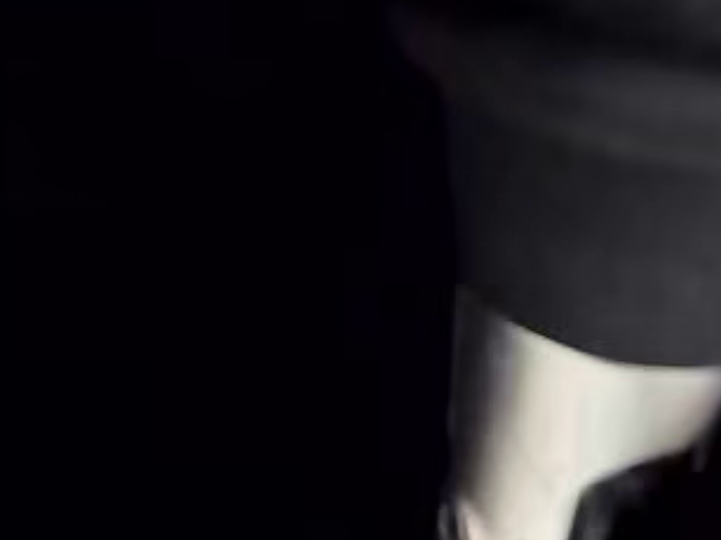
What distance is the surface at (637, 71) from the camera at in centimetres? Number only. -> 7.1
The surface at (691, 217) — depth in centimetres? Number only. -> 7.6
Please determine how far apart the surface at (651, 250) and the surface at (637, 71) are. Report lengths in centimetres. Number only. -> 1.8
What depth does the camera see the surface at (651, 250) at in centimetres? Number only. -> 7.6
